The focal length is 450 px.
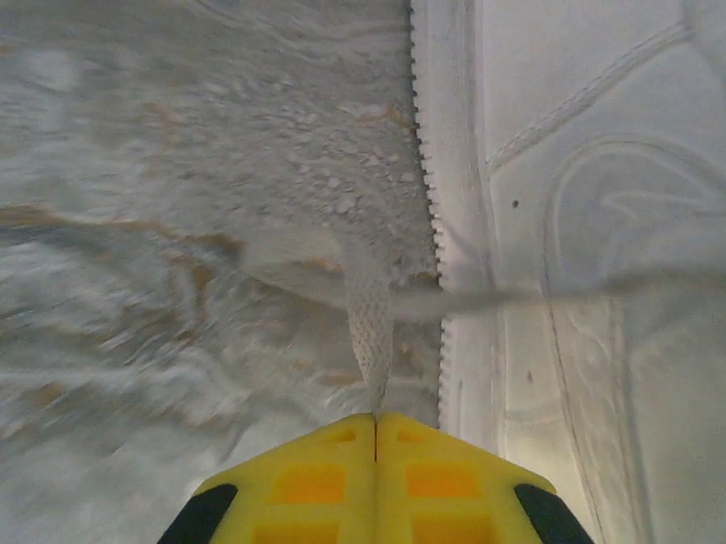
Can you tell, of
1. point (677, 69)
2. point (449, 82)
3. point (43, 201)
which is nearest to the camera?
point (43, 201)

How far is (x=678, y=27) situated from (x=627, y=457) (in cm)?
16.8

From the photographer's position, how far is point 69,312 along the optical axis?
118 millimetres

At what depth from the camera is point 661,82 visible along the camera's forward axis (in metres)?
0.170

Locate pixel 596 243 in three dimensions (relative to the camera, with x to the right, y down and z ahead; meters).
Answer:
(0.085, -0.011, 0.166)

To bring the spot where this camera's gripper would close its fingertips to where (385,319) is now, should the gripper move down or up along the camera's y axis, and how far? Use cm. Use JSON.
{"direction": "up", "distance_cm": 2.0}

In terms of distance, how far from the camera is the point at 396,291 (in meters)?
0.147

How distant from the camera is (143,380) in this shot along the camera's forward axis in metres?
0.126

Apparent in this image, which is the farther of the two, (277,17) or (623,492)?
(623,492)

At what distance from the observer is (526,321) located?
0.161 m

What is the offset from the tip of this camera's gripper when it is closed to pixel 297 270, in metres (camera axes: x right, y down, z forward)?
(-0.023, -0.036, 0.043)

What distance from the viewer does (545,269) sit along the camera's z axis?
162 mm

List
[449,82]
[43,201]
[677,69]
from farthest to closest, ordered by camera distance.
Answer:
[677,69] → [449,82] → [43,201]

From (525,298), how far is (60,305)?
0.476 ft

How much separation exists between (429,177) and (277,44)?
6.0 cm

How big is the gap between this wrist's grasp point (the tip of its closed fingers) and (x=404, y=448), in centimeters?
2.0

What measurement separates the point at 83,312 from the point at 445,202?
11.2cm

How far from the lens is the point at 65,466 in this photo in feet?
0.401

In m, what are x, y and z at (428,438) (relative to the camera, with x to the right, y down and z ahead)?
(0.010, 0.029, 0.077)

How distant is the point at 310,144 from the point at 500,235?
2.83 inches

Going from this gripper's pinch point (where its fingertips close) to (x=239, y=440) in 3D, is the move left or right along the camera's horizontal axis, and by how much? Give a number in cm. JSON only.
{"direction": "left", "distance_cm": 4.1}

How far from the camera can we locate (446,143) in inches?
5.76

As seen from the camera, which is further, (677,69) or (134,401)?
(677,69)

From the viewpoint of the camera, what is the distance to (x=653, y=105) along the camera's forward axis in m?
0.170

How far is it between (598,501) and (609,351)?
0.060m

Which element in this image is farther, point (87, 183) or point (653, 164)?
point (653, 164)

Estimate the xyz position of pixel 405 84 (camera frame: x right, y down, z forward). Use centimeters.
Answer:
(1.2, -5.9, 14.0)
